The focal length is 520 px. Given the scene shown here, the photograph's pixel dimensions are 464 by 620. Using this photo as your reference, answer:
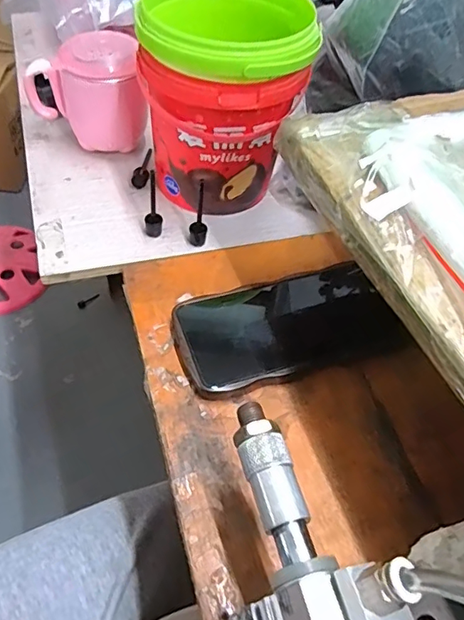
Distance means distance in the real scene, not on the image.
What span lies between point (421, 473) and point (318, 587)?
0.15 metres

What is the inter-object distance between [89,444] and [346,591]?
985 millimetres

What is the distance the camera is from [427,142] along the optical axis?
28.7cm

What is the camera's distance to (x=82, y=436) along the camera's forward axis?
1.10 meters

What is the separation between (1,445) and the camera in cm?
107.2

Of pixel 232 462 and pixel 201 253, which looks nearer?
pixel 232 462

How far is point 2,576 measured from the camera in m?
0.39

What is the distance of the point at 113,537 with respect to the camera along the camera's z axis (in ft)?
1.44

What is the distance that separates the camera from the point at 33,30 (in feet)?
2.12

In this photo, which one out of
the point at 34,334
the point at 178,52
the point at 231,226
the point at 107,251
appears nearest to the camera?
the point at 178,52

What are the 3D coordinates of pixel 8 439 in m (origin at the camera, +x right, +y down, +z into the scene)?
(-0.481, 0.277, 1.082)

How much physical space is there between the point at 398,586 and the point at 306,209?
0.35 metres

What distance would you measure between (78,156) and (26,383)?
78.9cm

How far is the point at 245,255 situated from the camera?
0.43 meters

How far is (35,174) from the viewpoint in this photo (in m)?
0.47

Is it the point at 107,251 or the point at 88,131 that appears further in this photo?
the point at 88,131

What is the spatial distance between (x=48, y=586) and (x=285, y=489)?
0.873 feet

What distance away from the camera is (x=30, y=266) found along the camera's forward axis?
129.4cm

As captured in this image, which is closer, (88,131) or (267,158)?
(267,158)

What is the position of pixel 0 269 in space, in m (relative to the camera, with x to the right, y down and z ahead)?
(-0.592, -0.105, 1.279)

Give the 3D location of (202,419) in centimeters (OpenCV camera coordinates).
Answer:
(-2.0, 7.1, 33.5)

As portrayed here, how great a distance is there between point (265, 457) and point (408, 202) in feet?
0.47

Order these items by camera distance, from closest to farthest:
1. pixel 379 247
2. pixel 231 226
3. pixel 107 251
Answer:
pixel 379 247 < pixel 107 251 < pixel 231 226
